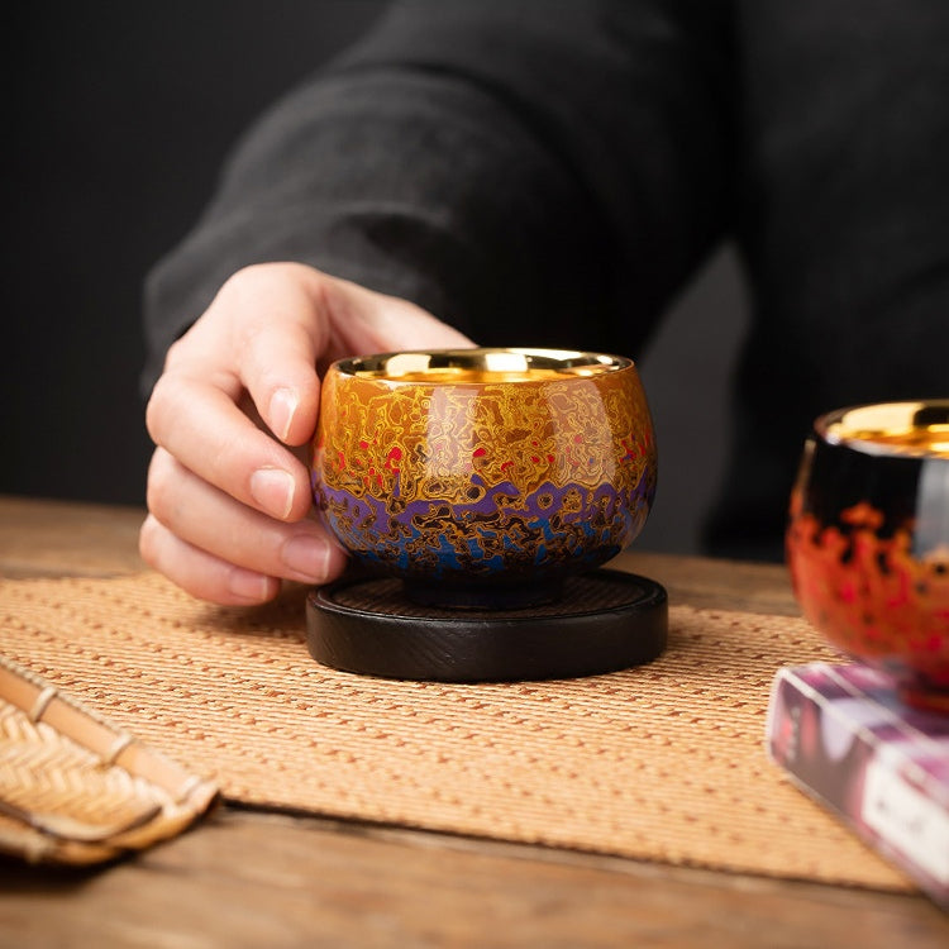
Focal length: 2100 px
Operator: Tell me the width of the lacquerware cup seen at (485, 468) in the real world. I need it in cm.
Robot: Somewhere near 7.6 centimetres.
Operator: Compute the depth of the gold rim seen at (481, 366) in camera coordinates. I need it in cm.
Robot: The depth is 51.4 centimetres.
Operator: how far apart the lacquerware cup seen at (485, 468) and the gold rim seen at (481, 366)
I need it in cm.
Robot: Approximately 6.2 centimetres.
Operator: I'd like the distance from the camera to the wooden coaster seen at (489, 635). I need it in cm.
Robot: The camera is 46.7 centimetres from the wooden coaster seen at (489, 635).
